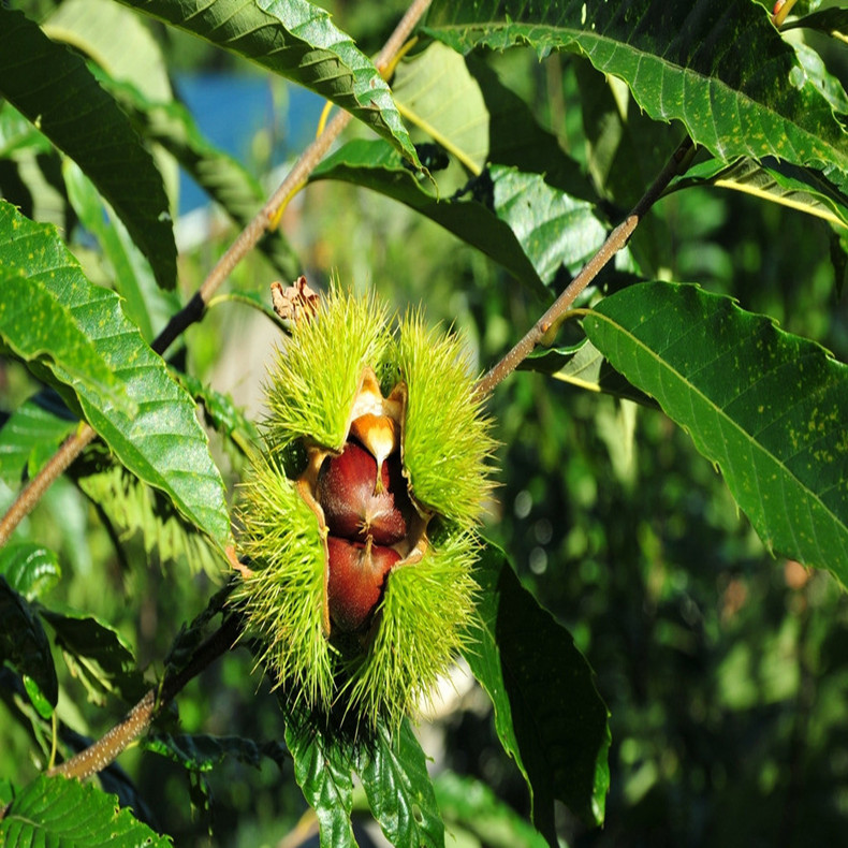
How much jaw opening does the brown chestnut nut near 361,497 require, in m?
The brown chestnut nut near 361,497: about 0.02 meters.
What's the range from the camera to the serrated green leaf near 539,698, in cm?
Maybe 36 centimeters.
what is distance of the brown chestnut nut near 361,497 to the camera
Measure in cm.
The depth is 33 centimeters.
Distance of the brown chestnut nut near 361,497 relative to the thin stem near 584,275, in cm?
roughly 7 centimeters
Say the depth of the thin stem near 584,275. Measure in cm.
Its depth is about 34 centimeters.
